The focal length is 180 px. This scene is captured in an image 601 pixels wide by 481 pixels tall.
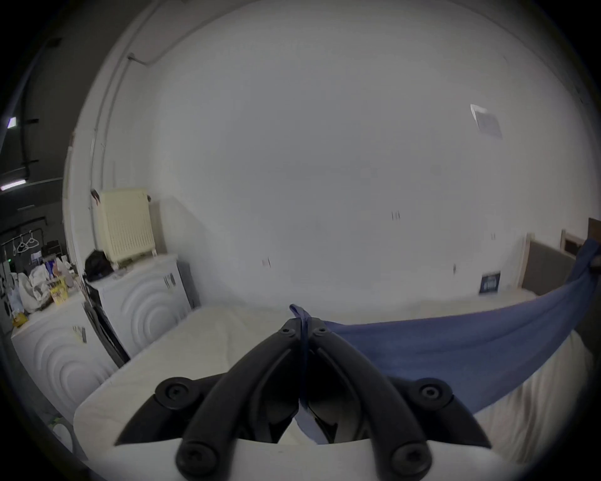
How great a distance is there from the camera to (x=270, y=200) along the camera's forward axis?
837mm

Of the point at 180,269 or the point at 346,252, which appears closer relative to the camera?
the point at 346,252

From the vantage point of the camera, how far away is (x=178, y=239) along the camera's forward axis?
1.08 metres

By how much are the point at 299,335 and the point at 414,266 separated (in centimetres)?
82.8

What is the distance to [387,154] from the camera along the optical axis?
0.66m

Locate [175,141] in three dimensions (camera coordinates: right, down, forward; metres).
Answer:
(-0.882, -0.702, 0.924)

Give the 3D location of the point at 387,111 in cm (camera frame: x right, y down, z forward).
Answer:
(39.0, -58.3, 60.4)

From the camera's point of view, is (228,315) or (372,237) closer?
(372,237)

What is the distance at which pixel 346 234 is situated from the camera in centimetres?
77.6

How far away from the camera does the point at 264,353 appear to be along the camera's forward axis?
0.231 ft

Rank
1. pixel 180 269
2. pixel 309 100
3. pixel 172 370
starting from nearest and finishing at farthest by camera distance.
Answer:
pixel 172 370 → pixel 309 100 → pixel 180 269

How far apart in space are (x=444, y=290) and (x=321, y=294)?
2.149 feet

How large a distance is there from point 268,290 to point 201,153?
2.973ft

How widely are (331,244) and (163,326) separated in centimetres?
105.7

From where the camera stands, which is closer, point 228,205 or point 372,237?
point 372,237

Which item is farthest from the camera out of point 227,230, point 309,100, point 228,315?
point 227,230

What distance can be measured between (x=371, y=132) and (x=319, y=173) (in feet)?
0.99

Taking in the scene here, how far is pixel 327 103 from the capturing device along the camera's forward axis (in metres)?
0.66

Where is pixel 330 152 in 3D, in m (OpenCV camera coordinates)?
(0.131, -0.389, 0.717)

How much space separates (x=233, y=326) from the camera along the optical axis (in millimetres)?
739

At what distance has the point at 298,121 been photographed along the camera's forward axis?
71.7cm

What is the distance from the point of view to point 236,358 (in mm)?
540

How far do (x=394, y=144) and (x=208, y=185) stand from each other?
99.3 cm
